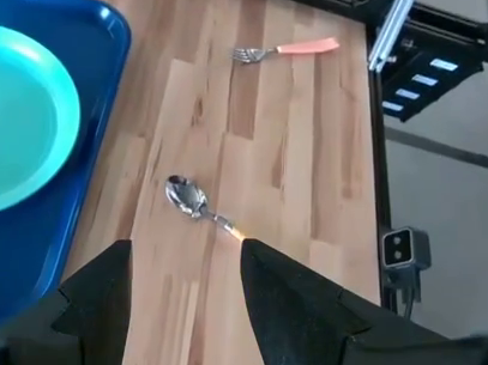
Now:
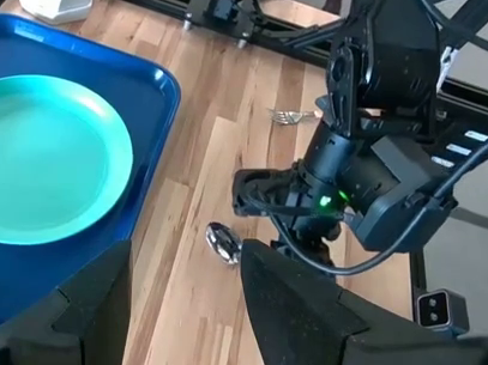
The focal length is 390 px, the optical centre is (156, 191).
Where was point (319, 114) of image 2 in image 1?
[283, 49]
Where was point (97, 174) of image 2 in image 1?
[43, 132]
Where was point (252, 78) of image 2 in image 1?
[210, 13]
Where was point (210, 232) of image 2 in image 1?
[170, 187]
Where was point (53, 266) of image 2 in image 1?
[2, 237]
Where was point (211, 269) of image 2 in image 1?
[174, 225]
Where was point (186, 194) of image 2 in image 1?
[143, 147]
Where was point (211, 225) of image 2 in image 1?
[171, 179]
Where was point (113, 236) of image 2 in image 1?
[64, 197]
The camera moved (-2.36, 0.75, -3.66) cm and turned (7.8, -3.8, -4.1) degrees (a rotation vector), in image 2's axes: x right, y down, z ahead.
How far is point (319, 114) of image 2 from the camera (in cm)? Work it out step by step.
In image 1: (283, 49)
Lens distortion: small
Without the rotation = (283, 49) rotated by (-7.8, 3.8, 4.1) degrees = (315, 114)
Shift in x = 315 - 319 = -4 px, too small to triangulate
Depth by eye ≈ 65.1 cm
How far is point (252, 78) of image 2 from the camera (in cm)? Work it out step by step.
In image 1: (210, 13)
Lens distortion: small
Without the rotation = (210, 13) rotated by (-7.8, 3.8, 4.1) degrees = (244, 77)
Shift in x = 244 - 252 = -8 px, too small to triangulate
Depth by eye ≈ 68.5 cm
